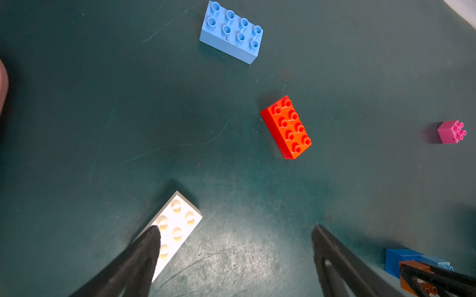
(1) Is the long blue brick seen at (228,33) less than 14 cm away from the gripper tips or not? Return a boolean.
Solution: False
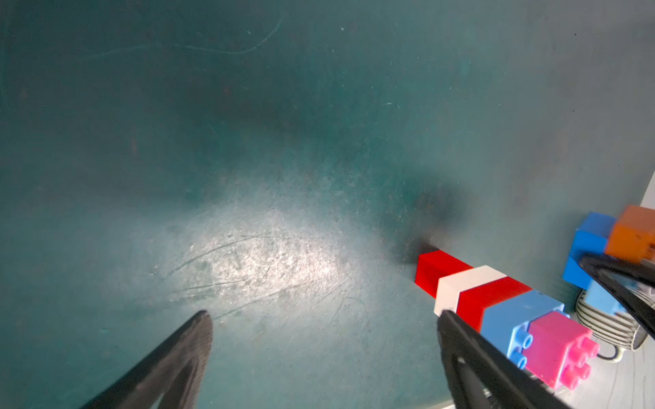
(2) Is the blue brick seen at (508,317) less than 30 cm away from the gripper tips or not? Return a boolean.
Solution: True
